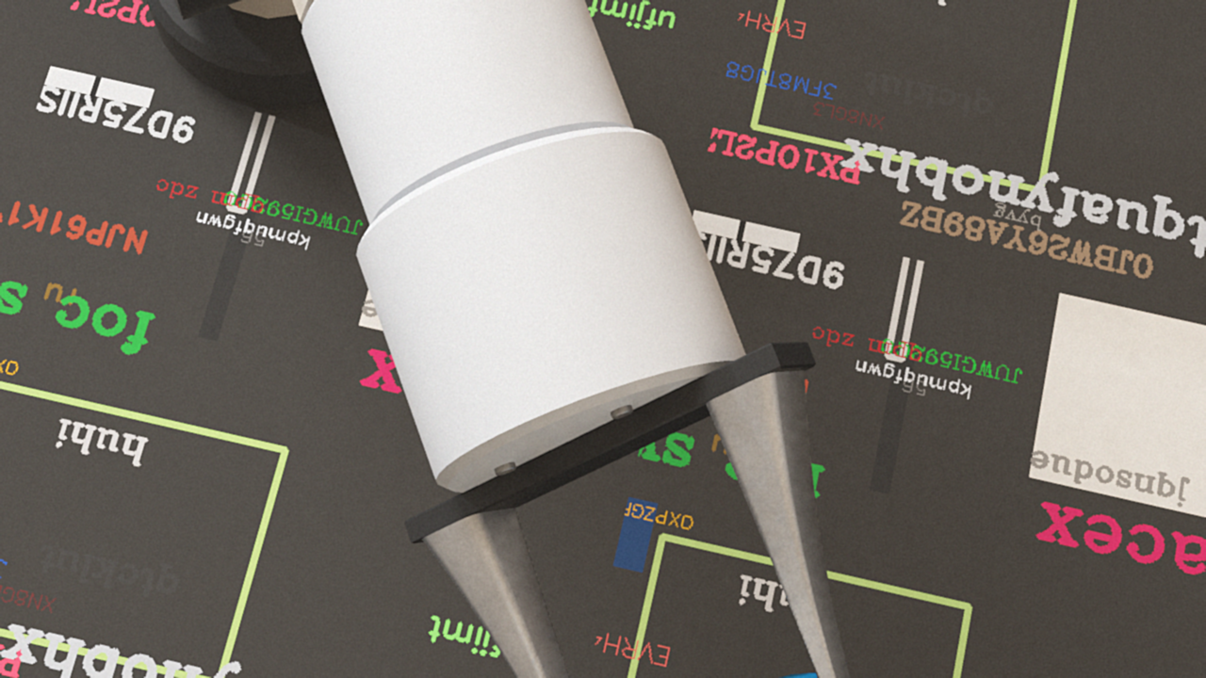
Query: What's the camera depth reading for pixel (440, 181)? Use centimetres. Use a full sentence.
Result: The camera is separated from pixel (440, 181) by 46.9 centimeters.
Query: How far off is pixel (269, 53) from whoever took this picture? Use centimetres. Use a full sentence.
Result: Pixel (269, 53) sits 83.7 centimeters from the camera.
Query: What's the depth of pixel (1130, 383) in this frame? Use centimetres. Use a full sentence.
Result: Measured from the camera, pixel (1130, 383) is 84.4 centimeters away.
